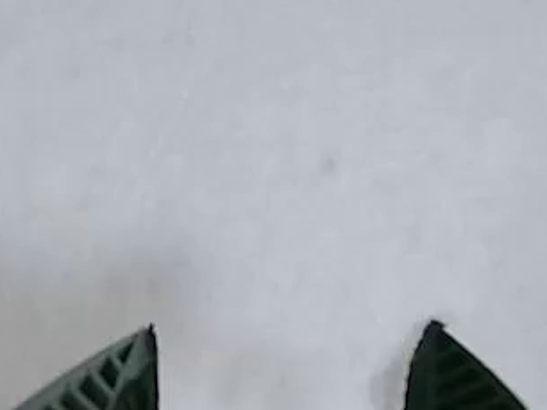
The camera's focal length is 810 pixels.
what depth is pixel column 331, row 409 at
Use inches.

7.4

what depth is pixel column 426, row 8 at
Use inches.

9.9

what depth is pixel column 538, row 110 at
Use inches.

9.4

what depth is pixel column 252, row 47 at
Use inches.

9.2

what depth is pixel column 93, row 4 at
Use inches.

9.1

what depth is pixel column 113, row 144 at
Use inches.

8.3

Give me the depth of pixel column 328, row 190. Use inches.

8.5

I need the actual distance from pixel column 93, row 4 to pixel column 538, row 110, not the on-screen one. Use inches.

5.2

